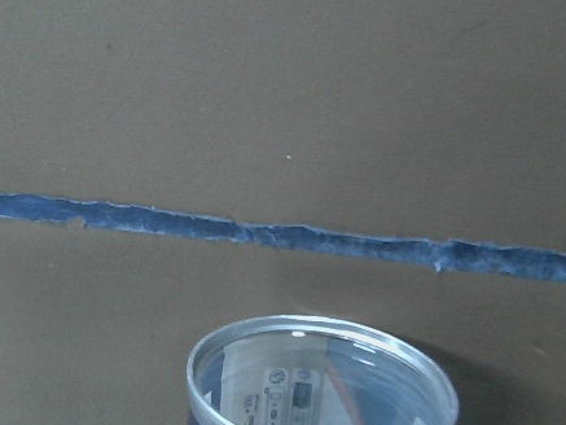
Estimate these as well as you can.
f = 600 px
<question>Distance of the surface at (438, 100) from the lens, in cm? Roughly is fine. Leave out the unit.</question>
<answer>18</answer>
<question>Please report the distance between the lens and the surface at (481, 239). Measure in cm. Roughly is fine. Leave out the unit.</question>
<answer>19</answer>
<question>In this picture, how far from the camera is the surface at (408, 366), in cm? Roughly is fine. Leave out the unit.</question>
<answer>19</answer>
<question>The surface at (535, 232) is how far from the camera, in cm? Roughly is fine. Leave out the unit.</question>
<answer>19</answer>
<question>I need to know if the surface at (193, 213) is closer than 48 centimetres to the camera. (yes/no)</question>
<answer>Yes</answer>
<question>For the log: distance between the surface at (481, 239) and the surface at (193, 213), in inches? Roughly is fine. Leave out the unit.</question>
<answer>4</answer>
